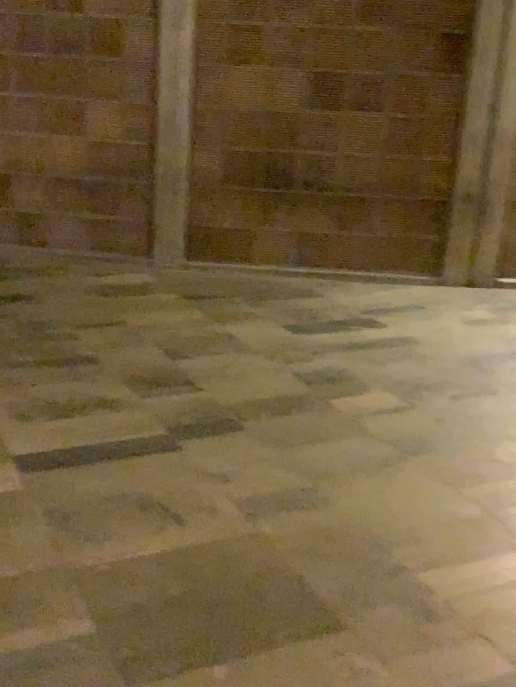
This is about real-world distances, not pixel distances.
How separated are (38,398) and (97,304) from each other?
50.7 inches

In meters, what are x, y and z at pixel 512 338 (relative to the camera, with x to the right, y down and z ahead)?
(1.34, -0.03, 4.80)

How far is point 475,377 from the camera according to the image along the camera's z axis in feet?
13.9

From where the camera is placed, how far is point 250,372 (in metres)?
4.11

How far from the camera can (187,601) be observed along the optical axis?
2417mm

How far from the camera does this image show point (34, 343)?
4287 mm

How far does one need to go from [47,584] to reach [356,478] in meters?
1.18

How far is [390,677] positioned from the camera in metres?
2.18

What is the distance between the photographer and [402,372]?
4.22 m

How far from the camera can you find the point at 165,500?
2947 mm

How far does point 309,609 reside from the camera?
2.42 meters

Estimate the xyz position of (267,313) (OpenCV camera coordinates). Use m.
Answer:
(0.05, -0.16, 4.91)

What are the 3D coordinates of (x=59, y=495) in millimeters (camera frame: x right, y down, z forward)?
(-642, 493, 2922)

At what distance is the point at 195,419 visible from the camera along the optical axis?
3590mm
